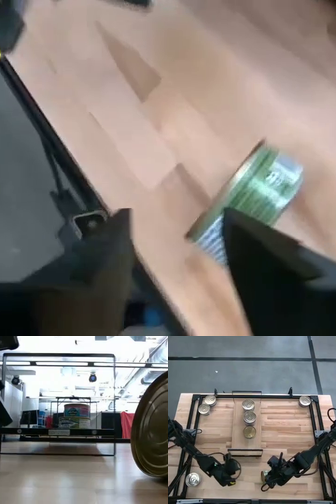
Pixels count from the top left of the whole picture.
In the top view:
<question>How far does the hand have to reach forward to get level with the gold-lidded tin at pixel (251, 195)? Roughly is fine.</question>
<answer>6 cm.</answer>
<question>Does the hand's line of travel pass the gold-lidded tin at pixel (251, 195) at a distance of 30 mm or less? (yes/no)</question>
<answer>No.</answer>
